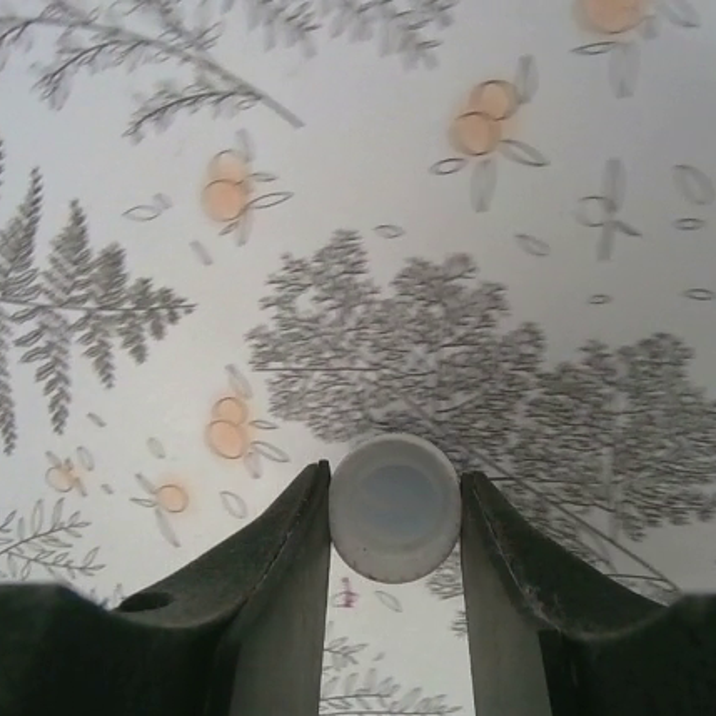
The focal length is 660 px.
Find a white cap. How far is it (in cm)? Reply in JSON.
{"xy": [393, 491], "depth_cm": 14.4}
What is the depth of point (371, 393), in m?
0.162
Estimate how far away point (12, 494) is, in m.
0.186
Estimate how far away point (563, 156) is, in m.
0.143
